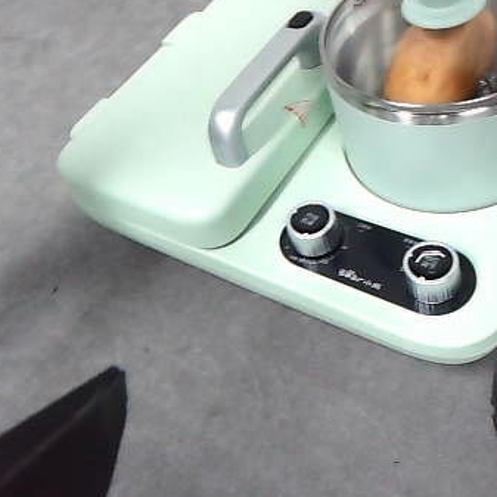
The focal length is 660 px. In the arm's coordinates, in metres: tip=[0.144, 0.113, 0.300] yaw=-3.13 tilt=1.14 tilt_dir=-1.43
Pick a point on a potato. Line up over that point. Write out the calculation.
Potato: pixel (441, 64)
Spot straight below the gripper: below the picture
Error right in the picture ~ 0.048 m
Error up in the picture ~ 0.291 m
Picture right, in the arm's axes = (cos(yaw), sin(yaw)) = (cos(-3.13), sin(-3.13)) = (-1.000, -0.012)
Picture up, in the arm's axes = (-sin(yaw), cos(yaw)) = (0.012, -1.000)
Move = error right * picture right + error up * picture up = 0.048 * (-1.000, -0.012) + 0.291 * (0.012, -1.000) = (-0.045, -0.292) m
Target = tip + move = (0.144, 0.113) + (-0.045, -0.292) = (0.099, -0.179) m
Distance to move = sqrt((-0.045)**2 + (-0.292)**2) = 0.295 m
Lined up to begin with (within 0.02 m)? 0.295 >= 0.02, so no
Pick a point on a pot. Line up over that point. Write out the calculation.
Pot: pixel (459, 142)
Spot straight below the gripper: below the picture
Error right in the picture ~ 0.049 m
Error up in the picture ~ 0.235 m
Picture right, in the arm's axes = (cos(yaw), sin(yaw)) = (cos(-3.13), sin(-3.13)) = (-1.000, -0.012)
Picture up, in the arm's axes = (-sin(yaw), cos(yaw)) = (0.012, -1.000)
Move = error right * picture right + error up * picture up = 0.049 * (-1.000, -0.012) + 0.235 * (0.012, -1.000) = (-0.046, -0.236) m
Target = tip + move = (0.144, 0.113) + (-0.046, -0.236) = (0.098, -0.123) m
Distance to move = sqrt((-0.046)**2 + (-0.236)**2) = 0.240 m
Lined up to begin with (within 0.02 m)? 0.240 >= 0.02, so no
